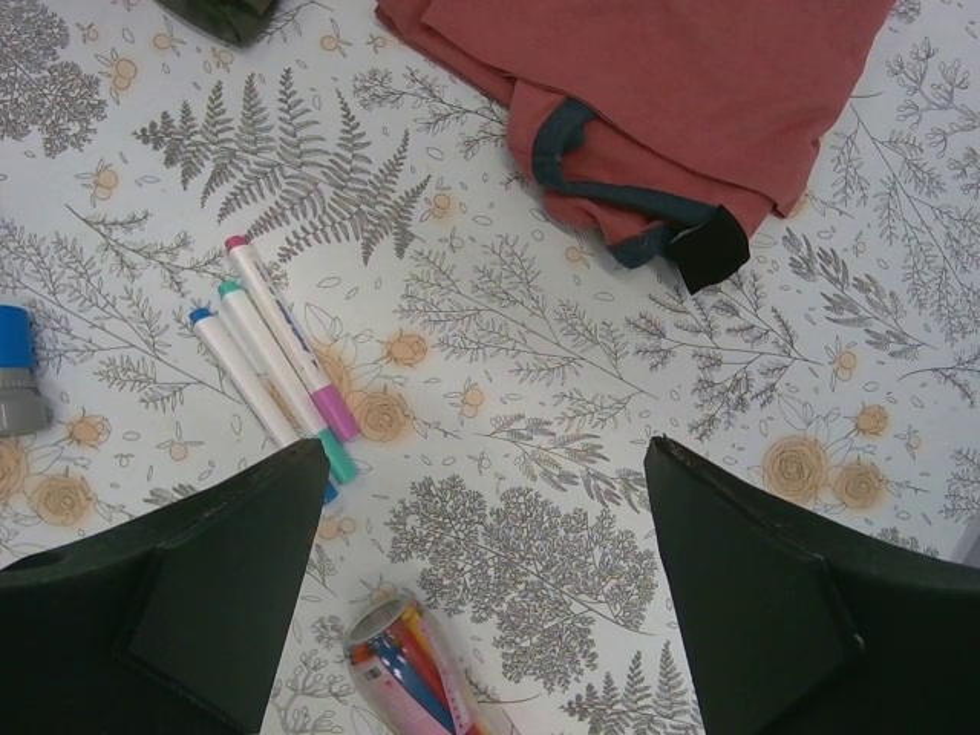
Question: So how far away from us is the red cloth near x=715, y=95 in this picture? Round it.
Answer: 32 cm.

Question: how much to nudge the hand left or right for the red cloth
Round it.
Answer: 12 cm right.

